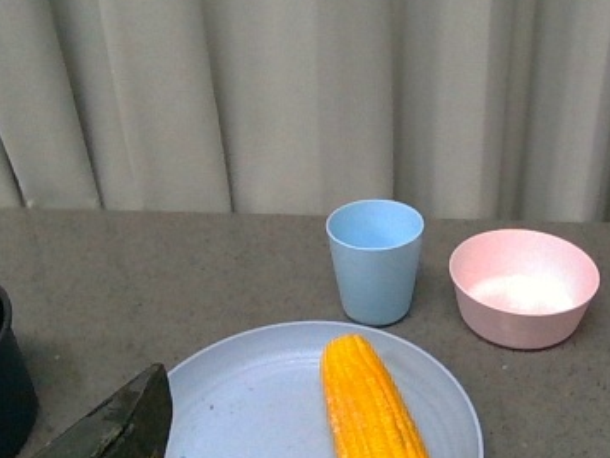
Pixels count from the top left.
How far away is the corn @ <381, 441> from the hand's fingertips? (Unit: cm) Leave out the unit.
30.5

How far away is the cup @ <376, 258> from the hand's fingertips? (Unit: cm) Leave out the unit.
41.3

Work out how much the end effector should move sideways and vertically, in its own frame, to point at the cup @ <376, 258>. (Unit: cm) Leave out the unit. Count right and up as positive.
-1.3, -20.7

